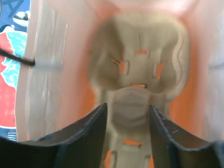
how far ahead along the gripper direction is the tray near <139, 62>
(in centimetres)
8.0 cm
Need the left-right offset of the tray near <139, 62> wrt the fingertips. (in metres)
right 0.011 m
